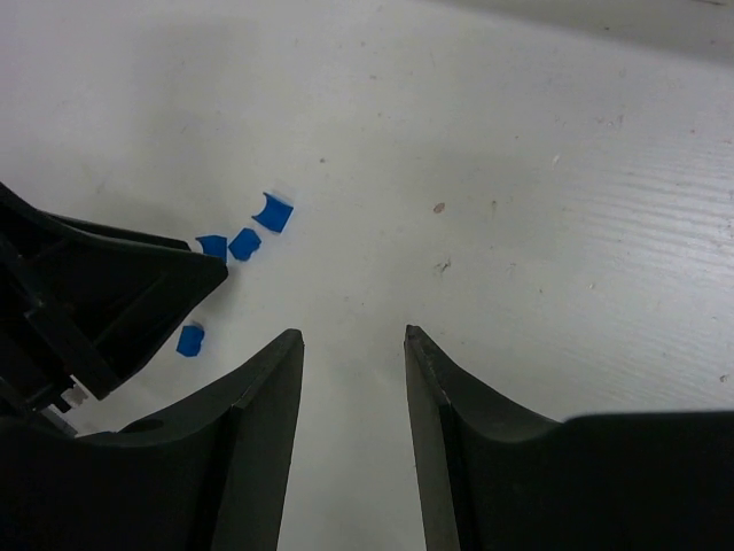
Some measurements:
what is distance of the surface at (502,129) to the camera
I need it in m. About 0.197 m
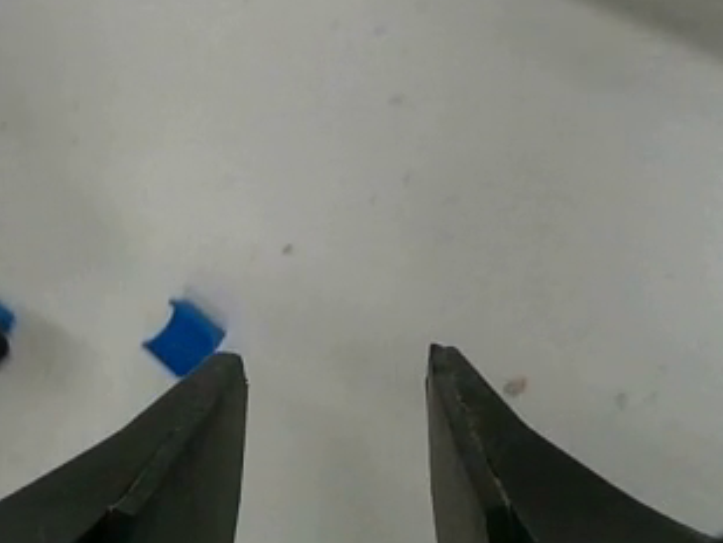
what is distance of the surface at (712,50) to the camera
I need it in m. About 0.210 m
